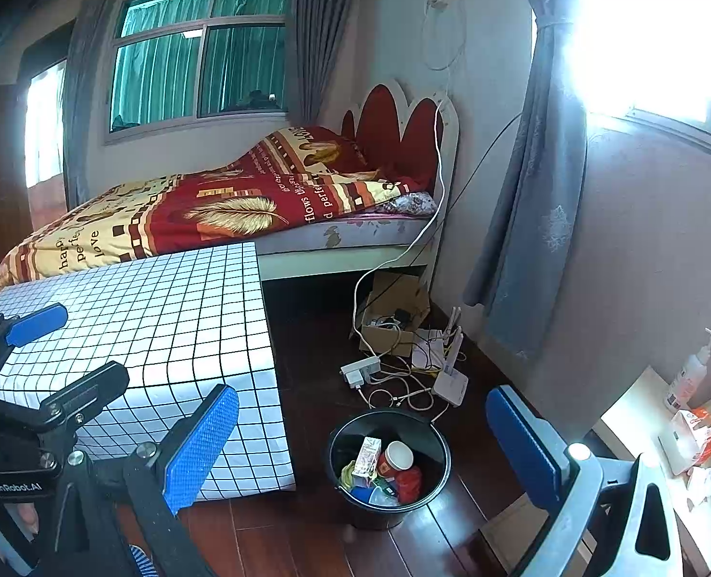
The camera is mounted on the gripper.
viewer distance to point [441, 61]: 98 centimetres
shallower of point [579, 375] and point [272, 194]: Point [579, 375]
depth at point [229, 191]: 111 centimetres
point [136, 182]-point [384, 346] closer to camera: Point [384, 346]
